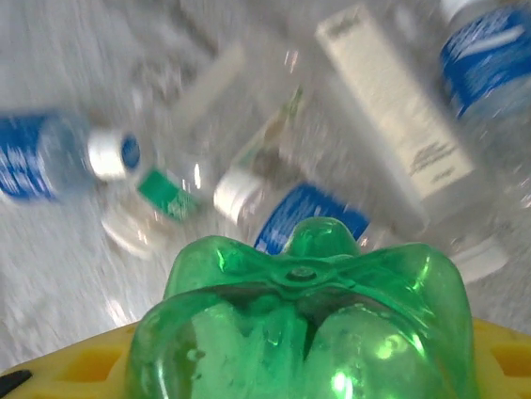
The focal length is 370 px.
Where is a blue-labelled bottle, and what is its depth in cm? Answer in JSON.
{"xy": [54, 155], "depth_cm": 22.9}
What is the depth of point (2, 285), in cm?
26.5
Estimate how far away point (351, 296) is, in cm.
6.3
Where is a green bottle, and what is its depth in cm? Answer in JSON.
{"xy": [320, 329], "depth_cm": 5.7}
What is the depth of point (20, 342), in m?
0.253
